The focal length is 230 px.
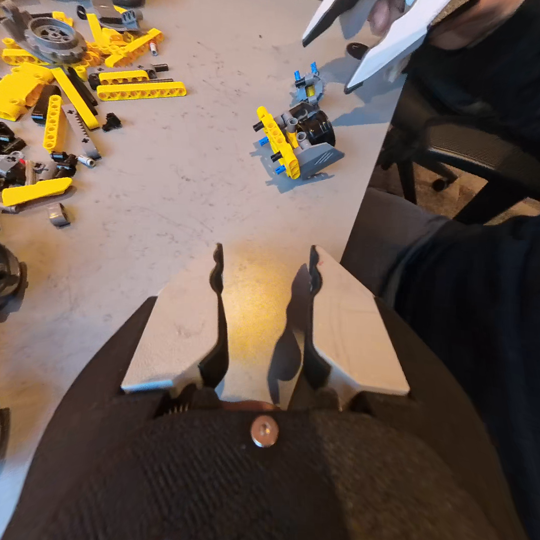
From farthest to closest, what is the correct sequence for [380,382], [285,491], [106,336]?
[106,336], [380,382], [285,491]

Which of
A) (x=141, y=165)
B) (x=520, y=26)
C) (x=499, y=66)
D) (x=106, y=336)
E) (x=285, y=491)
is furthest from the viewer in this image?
(x=499, y=66)

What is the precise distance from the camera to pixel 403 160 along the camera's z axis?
92.0 cm

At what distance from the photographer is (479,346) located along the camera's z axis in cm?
16.6

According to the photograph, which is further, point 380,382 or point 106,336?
point 106,336

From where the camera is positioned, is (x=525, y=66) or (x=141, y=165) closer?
(x=141, y=165)

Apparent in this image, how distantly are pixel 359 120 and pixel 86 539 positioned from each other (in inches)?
11.97

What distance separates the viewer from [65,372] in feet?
0.414

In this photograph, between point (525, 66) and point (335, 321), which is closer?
point (335, 321)

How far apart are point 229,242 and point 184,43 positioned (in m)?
0.234

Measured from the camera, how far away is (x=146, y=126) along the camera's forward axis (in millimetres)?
194

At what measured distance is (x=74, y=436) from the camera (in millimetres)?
52

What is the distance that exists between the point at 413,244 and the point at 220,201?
0.249 meters

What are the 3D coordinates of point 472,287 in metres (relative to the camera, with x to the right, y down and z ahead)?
(0.165, 0.014, 0.192)

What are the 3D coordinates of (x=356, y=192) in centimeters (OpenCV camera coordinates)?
(7.5, -6.8, 20.3)

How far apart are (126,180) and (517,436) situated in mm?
303

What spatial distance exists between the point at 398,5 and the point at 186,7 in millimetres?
226

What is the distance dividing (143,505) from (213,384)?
0.035 metres

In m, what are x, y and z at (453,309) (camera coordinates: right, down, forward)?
(0.150, 0.032, 0.193)

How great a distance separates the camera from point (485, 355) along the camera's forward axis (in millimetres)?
162

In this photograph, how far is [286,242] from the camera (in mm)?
175

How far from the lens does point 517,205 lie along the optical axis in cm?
117.6

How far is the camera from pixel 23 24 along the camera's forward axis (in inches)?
7.32
